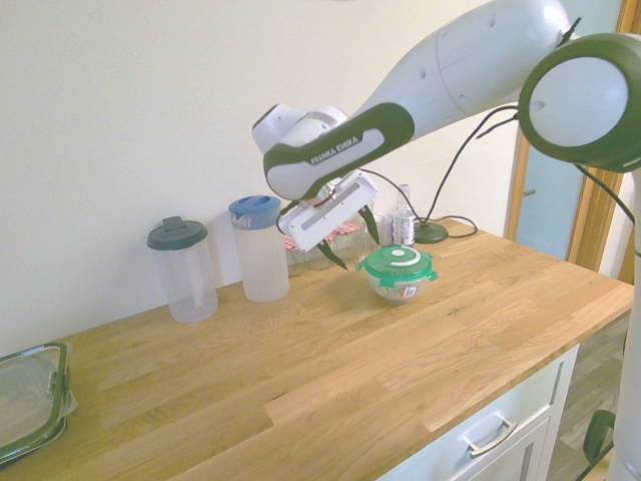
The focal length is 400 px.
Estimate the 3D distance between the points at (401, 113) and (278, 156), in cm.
19.5
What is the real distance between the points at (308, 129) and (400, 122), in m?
0.183
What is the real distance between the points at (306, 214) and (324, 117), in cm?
20.3
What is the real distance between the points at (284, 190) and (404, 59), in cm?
24.7
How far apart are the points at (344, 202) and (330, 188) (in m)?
0.057
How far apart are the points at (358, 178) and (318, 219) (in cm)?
11.1
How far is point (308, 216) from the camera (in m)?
0.780
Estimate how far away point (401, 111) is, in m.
0.478
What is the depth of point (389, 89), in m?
0.483
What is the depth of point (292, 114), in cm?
66.6
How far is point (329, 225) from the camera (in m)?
0.797
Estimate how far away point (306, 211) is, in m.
0.772
